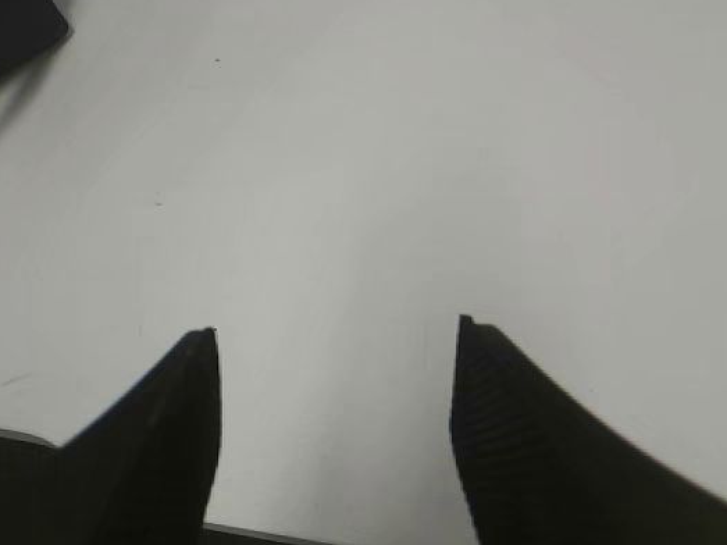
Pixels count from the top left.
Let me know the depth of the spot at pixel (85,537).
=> 6.4cm.
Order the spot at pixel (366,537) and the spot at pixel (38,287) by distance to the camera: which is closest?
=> The spot at pixel (366,537).
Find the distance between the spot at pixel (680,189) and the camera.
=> 42.4cm.
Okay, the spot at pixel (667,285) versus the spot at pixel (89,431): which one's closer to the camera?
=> The spot at pixel (89,431).
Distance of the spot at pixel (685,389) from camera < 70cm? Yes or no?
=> Yes.
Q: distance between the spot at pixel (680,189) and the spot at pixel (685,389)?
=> 13.3cm.
